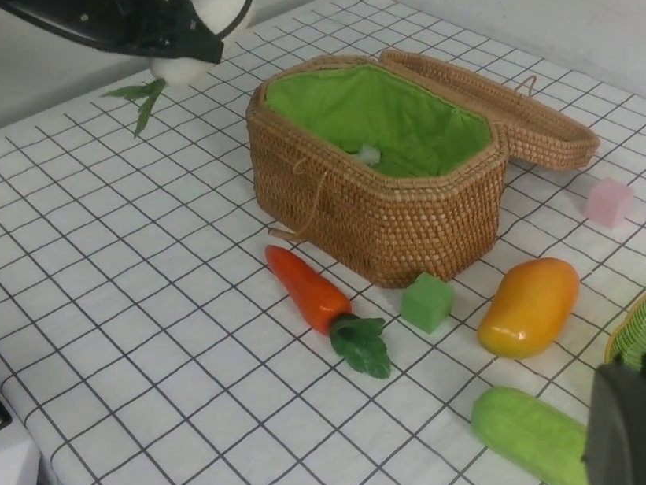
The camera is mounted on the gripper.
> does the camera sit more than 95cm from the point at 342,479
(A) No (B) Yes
(A)
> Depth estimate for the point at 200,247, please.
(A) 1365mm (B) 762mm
(B)
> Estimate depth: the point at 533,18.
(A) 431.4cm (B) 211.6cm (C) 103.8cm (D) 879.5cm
(C)
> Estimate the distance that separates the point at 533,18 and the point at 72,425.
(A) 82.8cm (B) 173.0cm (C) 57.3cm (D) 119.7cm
(A)
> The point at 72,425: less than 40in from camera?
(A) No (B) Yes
(B)
